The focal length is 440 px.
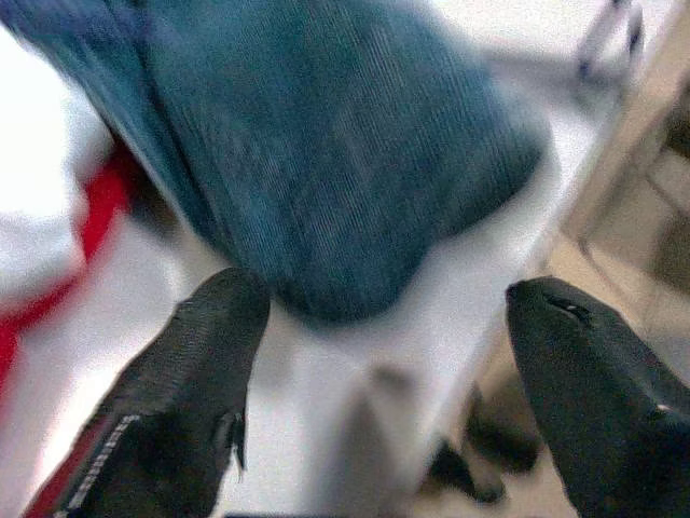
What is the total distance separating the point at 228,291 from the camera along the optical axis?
0.08 m

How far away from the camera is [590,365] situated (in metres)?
0.07

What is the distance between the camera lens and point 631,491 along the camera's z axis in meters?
0.06

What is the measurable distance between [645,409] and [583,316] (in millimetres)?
20

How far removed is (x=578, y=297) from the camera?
0.08 meters

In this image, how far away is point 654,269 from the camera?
35.28 inches

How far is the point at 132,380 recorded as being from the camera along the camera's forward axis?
0.202 feet

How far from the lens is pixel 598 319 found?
2.96 inches

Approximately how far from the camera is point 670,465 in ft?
0.19

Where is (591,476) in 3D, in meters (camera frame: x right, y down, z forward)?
(0.039, 0.034, 0.070)

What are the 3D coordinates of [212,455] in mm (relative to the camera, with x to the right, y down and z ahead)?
(-22, 31, 71)

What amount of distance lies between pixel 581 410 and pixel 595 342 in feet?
0.04

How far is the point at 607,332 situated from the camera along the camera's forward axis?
0.237 feet

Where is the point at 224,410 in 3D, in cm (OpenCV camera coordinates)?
(-2.1, 2.5, 7.5)

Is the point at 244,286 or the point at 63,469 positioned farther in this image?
the point at 244,286

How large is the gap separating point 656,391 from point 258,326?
0.07 m

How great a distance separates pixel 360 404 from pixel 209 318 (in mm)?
84

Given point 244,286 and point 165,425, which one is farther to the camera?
point 244,286

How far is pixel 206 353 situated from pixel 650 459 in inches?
2.55
